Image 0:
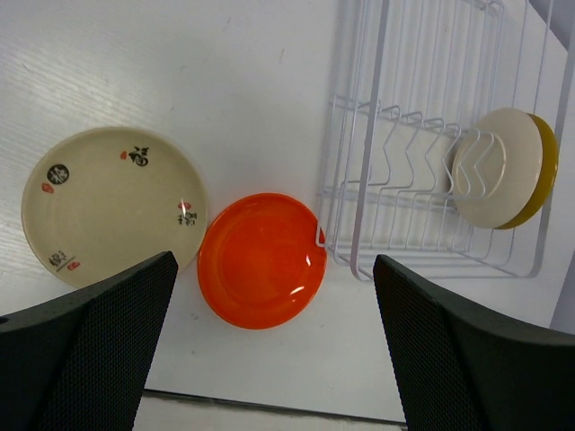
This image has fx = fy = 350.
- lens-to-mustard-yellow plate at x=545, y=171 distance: 38.0 cm
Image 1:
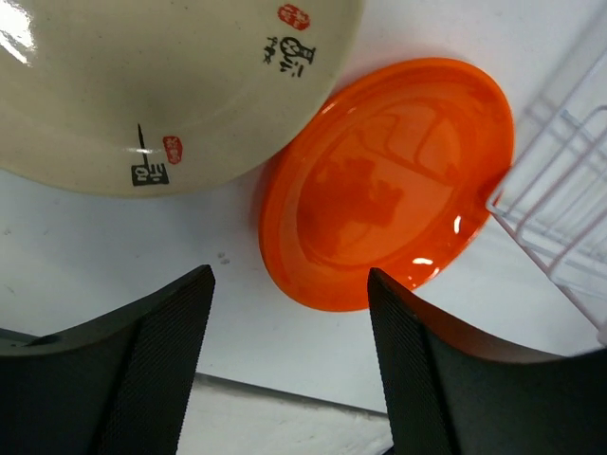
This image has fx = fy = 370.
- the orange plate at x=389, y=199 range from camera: 20.2 cm
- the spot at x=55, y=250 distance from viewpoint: 15.6 cm
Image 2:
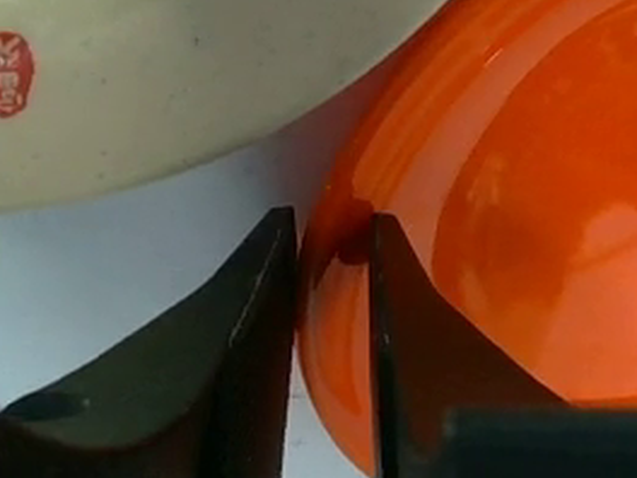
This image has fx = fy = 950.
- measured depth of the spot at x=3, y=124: 11.7 cm
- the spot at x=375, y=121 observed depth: 12.9 cm
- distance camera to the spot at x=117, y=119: 12.0 cm
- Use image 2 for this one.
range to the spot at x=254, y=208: 14.9 cm
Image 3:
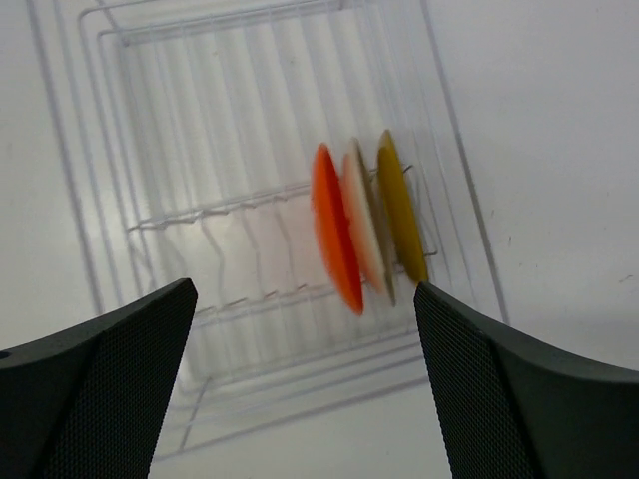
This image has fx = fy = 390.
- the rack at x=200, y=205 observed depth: 39.8 cm
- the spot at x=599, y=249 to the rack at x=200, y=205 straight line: 43.7 cm
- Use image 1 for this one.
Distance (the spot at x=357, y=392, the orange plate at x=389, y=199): 20.8 cm
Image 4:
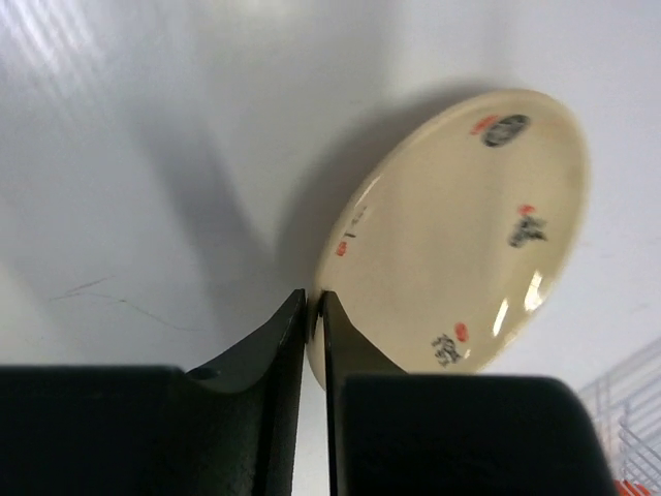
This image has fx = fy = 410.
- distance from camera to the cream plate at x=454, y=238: 18.7 cm
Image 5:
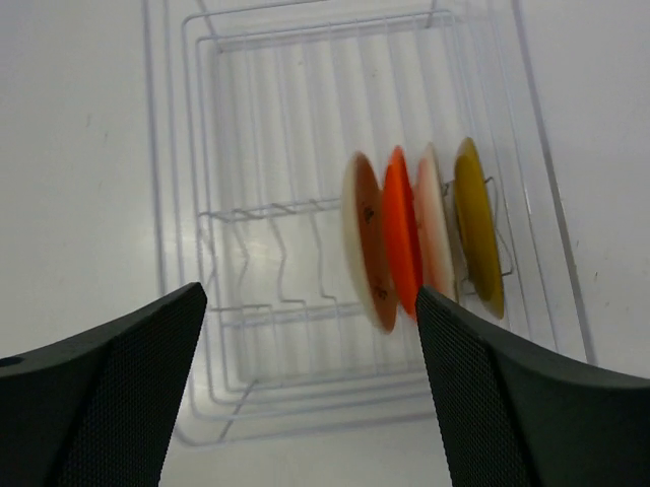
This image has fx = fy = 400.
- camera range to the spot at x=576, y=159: 41.6 cm
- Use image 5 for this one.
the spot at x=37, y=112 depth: 43.5 cm
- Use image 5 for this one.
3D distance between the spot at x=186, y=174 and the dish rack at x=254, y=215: 8.7 cm
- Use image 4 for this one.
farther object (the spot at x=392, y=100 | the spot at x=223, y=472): the spot at x=392, y=100
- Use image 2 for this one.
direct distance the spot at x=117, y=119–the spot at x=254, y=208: 3.4 cm
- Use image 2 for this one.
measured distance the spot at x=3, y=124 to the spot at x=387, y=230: 5.3 cm
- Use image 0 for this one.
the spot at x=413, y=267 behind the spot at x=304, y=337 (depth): 6.5 cm
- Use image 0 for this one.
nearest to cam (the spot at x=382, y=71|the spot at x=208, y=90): the spot at x=208, y=90
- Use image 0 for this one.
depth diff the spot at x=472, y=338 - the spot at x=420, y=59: -38.6 cm
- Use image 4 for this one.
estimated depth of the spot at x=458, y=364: 22.3 cm
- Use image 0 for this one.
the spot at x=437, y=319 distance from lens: 8.7 cm
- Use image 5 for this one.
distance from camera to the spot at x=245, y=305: 39.7 cm
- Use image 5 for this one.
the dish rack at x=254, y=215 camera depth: 41.1 cm
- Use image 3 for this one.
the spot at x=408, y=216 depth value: 27.1 cm
